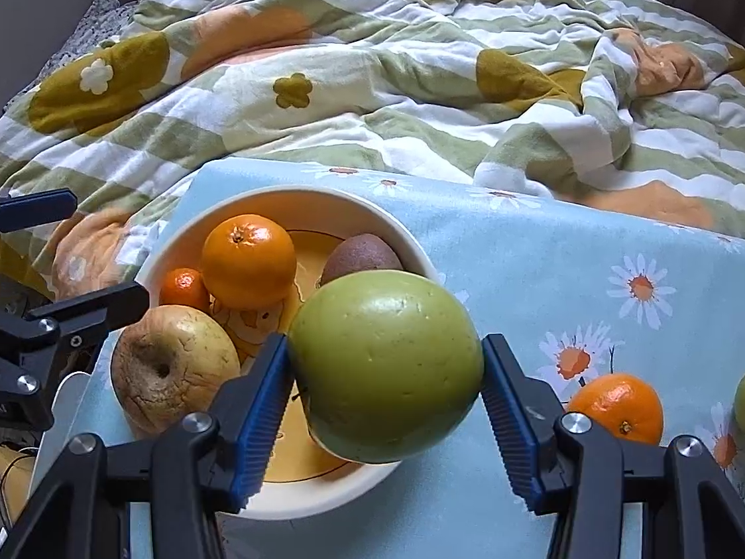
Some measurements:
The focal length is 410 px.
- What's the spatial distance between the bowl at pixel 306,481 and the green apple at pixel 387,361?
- Around 14.2 centimeters
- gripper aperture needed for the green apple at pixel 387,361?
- Around 4.9 centimeters
